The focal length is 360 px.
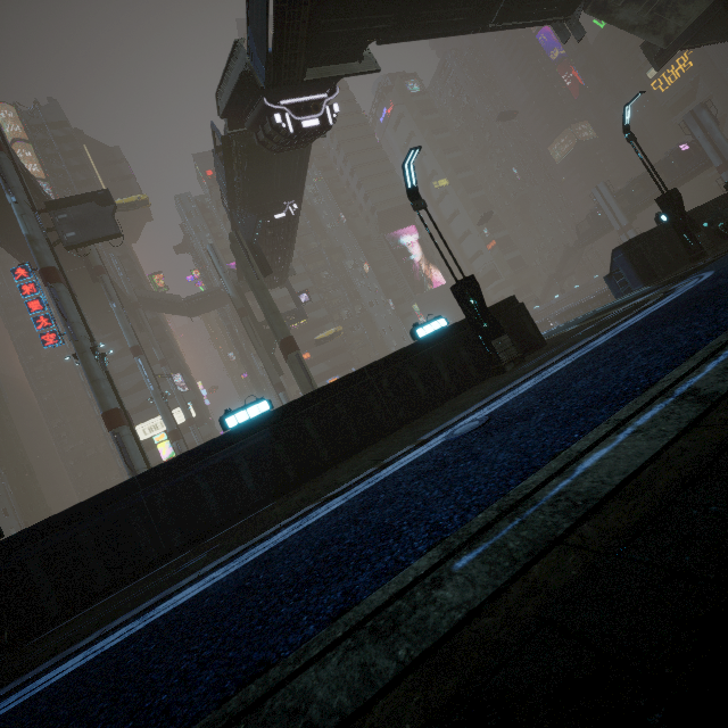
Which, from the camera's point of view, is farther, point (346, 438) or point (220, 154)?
point (220, 154)

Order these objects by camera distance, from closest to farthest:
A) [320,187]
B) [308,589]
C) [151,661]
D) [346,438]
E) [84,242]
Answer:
[308,589], [151,661], [346,438], [84,242], [320,187]

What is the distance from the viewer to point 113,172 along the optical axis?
2643 inches

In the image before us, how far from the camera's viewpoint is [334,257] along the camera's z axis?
7369 cm

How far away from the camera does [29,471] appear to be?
58.5 meters

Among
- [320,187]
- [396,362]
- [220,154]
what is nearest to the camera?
[396,362]

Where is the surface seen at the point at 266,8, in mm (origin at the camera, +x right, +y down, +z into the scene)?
(-3068, -11215, 11484)

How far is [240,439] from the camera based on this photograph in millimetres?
8875

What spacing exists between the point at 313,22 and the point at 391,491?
1657 centimetres

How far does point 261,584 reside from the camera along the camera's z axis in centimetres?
354

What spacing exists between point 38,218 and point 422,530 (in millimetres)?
29569

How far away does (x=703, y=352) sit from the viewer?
3.59m

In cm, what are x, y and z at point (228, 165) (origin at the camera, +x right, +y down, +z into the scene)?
(-837, -1223, 2242)

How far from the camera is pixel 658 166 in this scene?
53.1 metres

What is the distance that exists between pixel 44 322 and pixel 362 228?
6496 cm

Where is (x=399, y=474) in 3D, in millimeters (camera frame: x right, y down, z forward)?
(490, 1517, 4980)

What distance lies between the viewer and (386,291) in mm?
76250

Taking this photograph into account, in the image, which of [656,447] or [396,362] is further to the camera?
[396,362]

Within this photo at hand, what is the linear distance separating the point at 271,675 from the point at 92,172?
88454 mm

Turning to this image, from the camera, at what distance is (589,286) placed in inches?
2842

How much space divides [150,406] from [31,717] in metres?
62.1

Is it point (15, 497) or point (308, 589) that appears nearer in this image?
point (308, 589)

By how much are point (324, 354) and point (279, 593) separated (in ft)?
201
